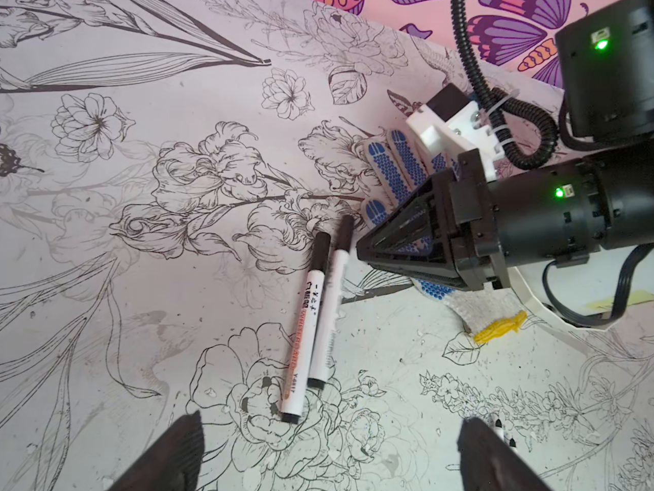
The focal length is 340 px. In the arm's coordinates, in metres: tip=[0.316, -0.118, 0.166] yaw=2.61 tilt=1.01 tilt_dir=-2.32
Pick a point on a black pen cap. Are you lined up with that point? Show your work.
Black pen cap: at (320, 244)
Going straight down, the gripper lands at: (249, 444)
Offset right in the image ~ 0.042 m
Offset up in the image ~ 0.135 m
Image right, in the arm's axes = (cos(yaw), sin(yaw)) = (cos(2.61), sin(2.61)) = (-0.862, 0.507)
Image up, in the arm's axes = (-sin(yaw), cos(yaw)) = (-0.507, -0.862)
Move = offset right * image right + offset up * image up = 0.042 * (-0.862, 0.507) + 0.135 * (-0.507, -0.862) = (-0.105, -0.095) m
New position = tip + move = (0.316, -0.118) + (-0.105, -0.095) = (0.211, -0.213) m
Length of the move = sqrt((-0.105)**2 + (-0.095)**2) = 0.142 m
Lined up (within 0.02 m)? 0.142 >= 0.02, so no
